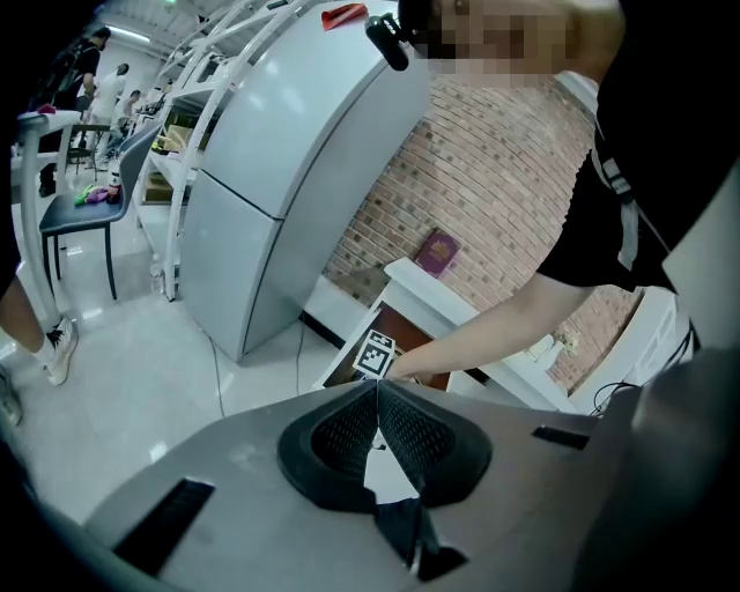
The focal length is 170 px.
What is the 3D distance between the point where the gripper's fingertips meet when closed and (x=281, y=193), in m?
0.477

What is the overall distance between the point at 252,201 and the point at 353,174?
1.250ft

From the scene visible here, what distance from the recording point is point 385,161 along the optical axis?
72.6cm

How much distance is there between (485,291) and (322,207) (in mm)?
914

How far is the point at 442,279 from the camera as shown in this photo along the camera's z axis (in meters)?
0.922

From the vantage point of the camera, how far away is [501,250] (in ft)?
2.639

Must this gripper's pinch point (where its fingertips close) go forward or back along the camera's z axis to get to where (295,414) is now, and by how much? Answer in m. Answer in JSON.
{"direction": "back", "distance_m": 0.050}

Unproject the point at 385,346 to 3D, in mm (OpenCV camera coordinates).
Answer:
(27, 109, 366)

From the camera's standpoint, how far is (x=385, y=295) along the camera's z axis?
1.488 feet

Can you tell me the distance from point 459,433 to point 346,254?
101.8 cm

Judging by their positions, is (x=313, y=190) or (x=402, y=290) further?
(x=313, y=190)

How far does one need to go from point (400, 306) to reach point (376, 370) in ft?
0.578

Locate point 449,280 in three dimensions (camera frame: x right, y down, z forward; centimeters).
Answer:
(41.7, -8.3, 91.4)

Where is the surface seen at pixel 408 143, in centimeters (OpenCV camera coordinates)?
(19.1, -81.8, 75.9)

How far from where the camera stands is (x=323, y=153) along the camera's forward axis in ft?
1.268

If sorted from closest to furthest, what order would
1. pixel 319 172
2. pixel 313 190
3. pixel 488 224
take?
pixel 319 172, pixel 313 190, pixel 488 224

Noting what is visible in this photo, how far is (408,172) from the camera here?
0.807 metres

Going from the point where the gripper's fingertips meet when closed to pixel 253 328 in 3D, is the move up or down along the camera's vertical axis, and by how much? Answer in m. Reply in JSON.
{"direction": "down", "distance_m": 0.089}

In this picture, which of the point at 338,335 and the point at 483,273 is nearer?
the point at 483,273

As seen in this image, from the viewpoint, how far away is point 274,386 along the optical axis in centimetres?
68.6

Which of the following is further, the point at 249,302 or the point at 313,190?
the point at 249,302

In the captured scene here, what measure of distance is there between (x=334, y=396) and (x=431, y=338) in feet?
1.405

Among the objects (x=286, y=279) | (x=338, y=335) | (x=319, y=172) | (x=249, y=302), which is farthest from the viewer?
(x=338, y=335)

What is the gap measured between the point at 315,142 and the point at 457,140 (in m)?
0.828

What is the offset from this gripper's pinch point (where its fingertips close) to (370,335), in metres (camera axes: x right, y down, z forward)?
(-0.014, 0.037, 0.276)

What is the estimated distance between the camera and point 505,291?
854 millimetres

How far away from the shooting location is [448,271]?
903 millimetres
